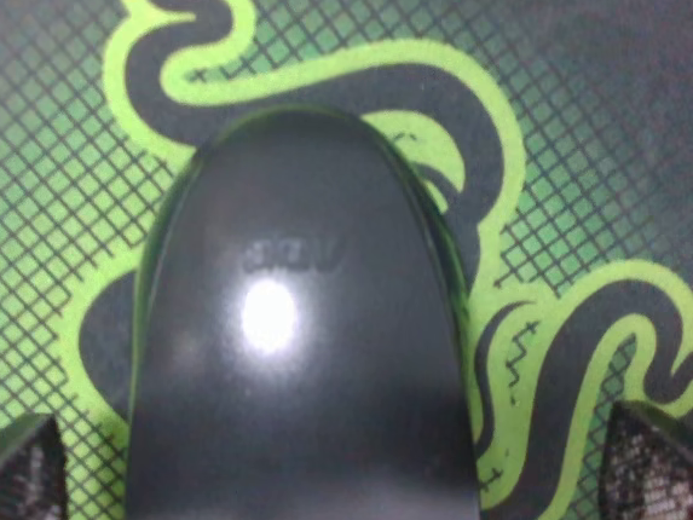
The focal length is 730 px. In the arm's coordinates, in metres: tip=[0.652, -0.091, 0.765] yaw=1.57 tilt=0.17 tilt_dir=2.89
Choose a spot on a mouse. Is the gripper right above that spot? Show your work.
Mouse: at (299, 346)
Going straight down, the gripper lands at: (331, 464)
Gap right in the picture ≈ -0.005 m
Gap up in the picture ≈ 0.025 m
Picture right, in the arm's axes = (cos(yaw), sin(yaw)) = (cos(1.57), sin(1.57)) = (0.001, 1.000)
Picture up, in the arm's axes = (-sin(yaw), cos(yaw)) = (-1.000, 0.001)
Move = gap right × picture right + gap up × picture up = -0.005 × (0.001, 1.000) + 0.025 × (-1.000, 0.001) = (-0.025, -0.005) m
New position = tip + move = (0.652, -0.091) + (-0.025, -0.005) = (0.627, -0.096) m
Length of the move = √((-0.025)² + (-0.005)²) = 0.025 m
Lined up (within 0.02 m)? 0.025 ≥ 0.02, so no
